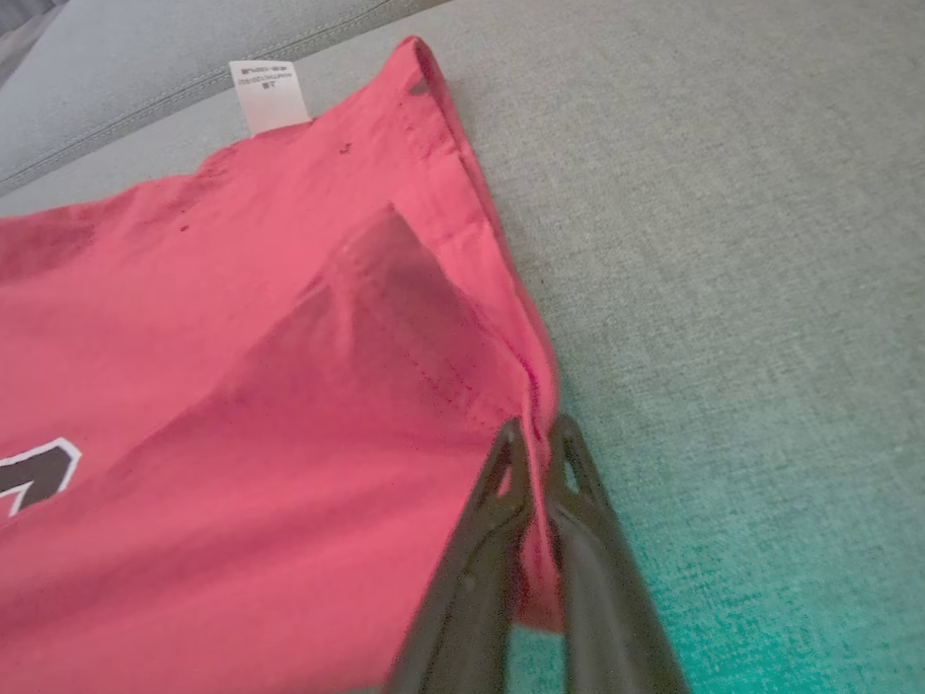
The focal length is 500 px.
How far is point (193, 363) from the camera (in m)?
0.154
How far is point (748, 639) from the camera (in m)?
0.099
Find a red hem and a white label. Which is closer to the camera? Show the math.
Red hem: pixel (542, 400), depth ≈ 11.1 cm
White label: pixel (268, 92), depth ≈ 21.3 cm
Depths: 11.1 < 21.3
Answer: red hem
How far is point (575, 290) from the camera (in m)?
0.143
